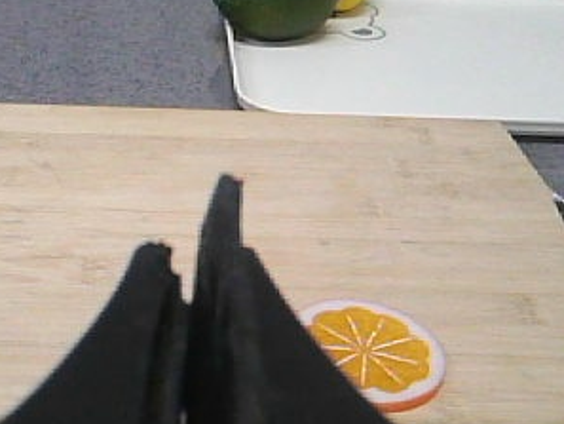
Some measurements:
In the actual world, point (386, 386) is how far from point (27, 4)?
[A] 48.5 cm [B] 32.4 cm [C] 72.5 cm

[A]

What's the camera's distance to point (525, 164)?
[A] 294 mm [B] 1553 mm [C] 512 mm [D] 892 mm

[C]

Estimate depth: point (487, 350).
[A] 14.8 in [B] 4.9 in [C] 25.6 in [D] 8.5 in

[A]

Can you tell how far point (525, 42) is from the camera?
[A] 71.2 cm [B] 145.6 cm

[A]

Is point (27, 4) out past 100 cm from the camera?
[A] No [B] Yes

[A]

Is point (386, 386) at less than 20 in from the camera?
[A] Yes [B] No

[A]

